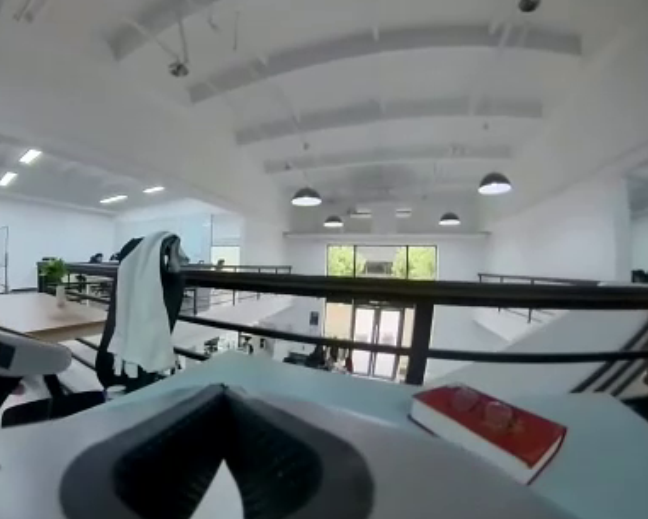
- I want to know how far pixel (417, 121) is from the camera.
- 4.46 m
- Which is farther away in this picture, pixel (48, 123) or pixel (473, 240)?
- Pixel (473, 240)
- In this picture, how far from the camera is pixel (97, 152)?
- 1.99 m
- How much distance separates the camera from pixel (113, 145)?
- 2.19 m
